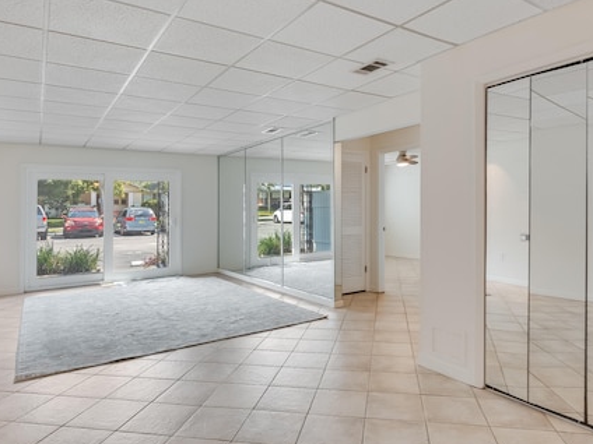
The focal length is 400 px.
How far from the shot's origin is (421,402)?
2830 mm

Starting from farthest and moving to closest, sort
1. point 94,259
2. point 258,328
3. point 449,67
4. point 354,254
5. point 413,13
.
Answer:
point 94,259
point 354,254
point 258,328
point 449,67
point 413,13

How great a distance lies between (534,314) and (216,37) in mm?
3236

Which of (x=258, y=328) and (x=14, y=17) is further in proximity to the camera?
(x=258, y=328)

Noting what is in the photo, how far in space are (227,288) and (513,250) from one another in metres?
5.01

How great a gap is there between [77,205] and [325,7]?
22.1ft

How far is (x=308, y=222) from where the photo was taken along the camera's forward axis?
7878 mm

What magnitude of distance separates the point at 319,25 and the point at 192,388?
111 inches

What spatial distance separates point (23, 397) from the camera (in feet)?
10.3

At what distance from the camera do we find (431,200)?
3.30m

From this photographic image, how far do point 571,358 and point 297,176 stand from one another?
538 centimetres

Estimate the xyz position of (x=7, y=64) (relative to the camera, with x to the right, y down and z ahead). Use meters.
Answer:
(-2.29, -1.26, 3.25)

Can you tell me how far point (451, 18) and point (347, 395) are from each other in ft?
8.91

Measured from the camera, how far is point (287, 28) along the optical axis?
259 cm

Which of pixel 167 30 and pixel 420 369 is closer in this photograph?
pixel 167 30

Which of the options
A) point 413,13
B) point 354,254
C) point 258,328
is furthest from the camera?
point 354,254

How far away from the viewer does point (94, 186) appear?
301 inches

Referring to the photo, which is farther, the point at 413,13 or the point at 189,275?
the point at 189,275

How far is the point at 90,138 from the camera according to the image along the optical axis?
6592mm

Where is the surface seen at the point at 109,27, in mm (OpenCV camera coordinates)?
(-1196, -1263, 2575)

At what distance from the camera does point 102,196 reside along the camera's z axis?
7.70 metres

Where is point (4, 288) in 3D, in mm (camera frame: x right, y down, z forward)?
(-4845, 1088, 6990)

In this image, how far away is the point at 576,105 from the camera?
2.66 m
